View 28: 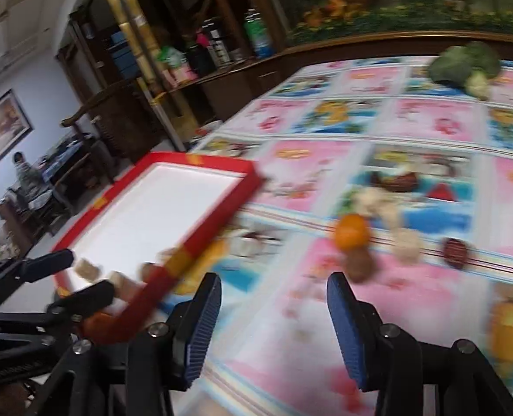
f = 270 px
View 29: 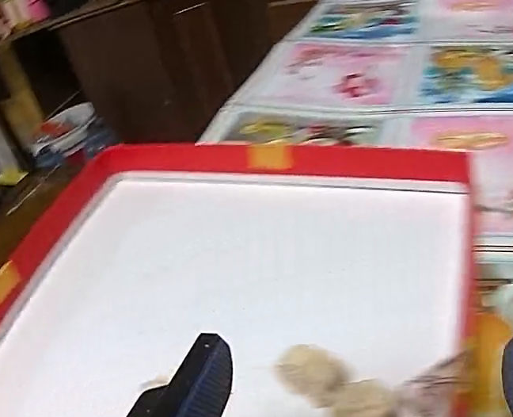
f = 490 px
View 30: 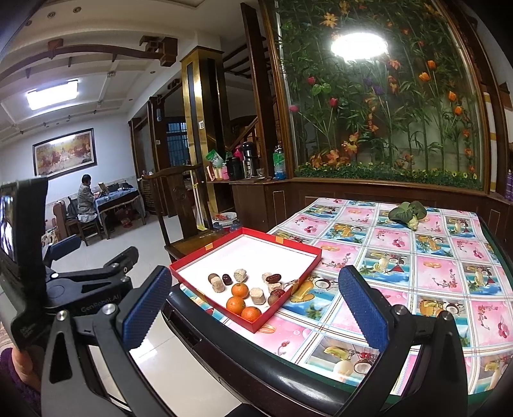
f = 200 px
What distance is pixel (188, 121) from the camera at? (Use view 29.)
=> That's 161.2 cm.
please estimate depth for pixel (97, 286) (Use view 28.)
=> That's 14.4 cm.
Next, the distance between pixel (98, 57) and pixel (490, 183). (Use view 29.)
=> Around 154.3 cm, point to point.
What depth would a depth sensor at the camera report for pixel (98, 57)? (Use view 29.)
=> That's 155.9 cm.
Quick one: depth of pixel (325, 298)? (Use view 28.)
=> Roughly 17.3 cm.
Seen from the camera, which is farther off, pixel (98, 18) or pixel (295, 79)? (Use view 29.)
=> Probably pixel (98, 18).
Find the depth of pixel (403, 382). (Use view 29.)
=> I'd say 18.7 cm.
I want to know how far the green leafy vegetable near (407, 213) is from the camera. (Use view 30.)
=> It's roughly 50.3 cm from the lens.
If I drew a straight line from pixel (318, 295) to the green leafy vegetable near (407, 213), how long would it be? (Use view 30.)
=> ~44.3 cm
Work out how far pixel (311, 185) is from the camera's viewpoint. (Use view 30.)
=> It's roughly 161.0 cm from the lens.
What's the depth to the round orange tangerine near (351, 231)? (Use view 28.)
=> It's roughly 17.8 cm from the lens.
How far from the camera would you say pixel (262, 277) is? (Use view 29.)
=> It's 25.6 cm away.
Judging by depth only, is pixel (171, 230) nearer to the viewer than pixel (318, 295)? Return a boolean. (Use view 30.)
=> False
